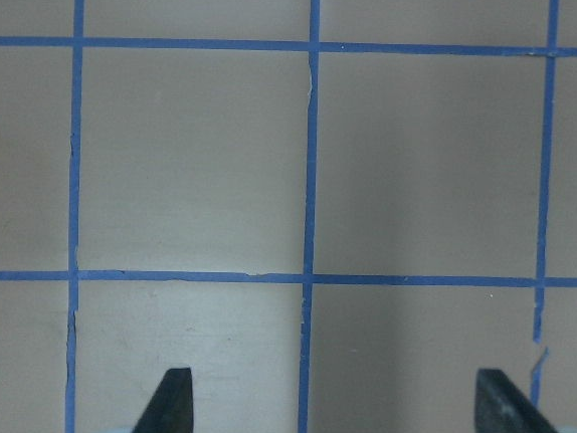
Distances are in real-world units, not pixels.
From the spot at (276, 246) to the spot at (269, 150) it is 10.0cm.
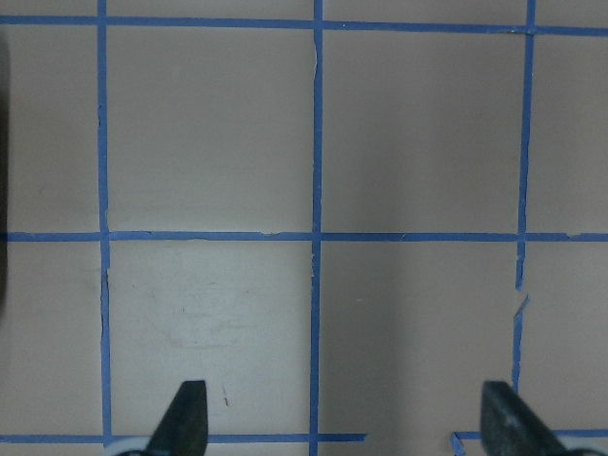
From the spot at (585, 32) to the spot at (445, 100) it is 18.1cm.
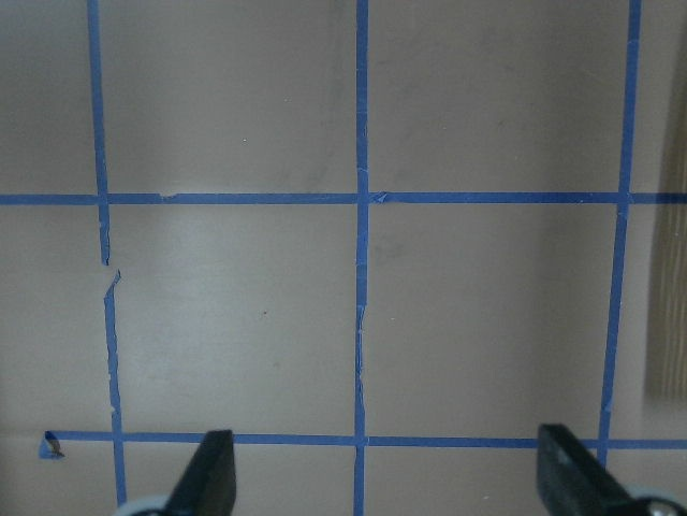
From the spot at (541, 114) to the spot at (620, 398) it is 28.4cm.
